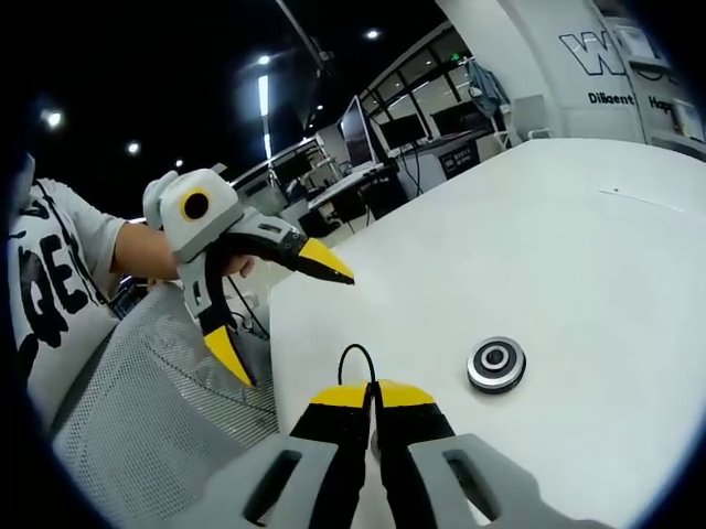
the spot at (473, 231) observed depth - 0.322 m
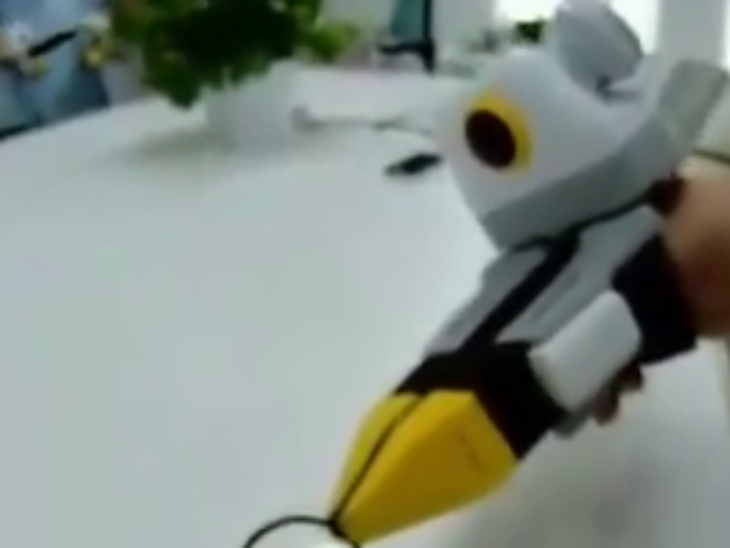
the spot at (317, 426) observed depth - 0.283 m
